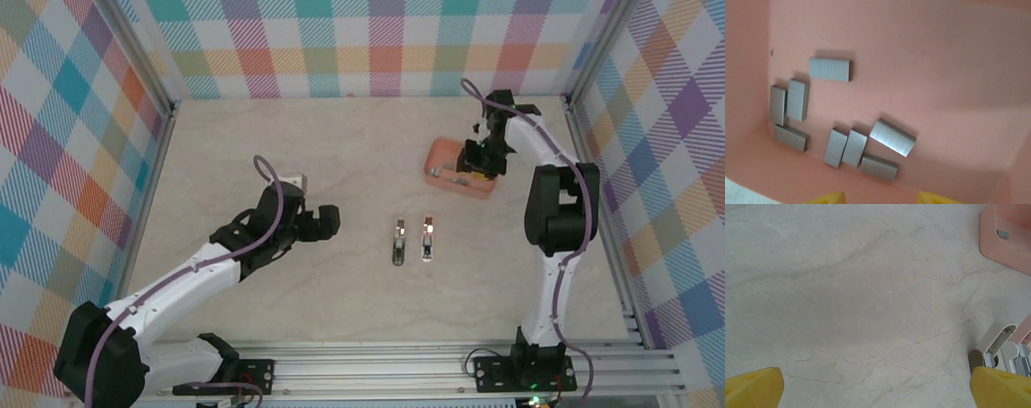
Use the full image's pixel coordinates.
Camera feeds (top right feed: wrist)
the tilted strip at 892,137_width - 1.4 centimetres
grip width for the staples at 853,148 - 1.3 centimetres
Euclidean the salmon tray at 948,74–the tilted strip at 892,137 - 4.9 centimetres
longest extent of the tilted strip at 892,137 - 2.8 centimetres
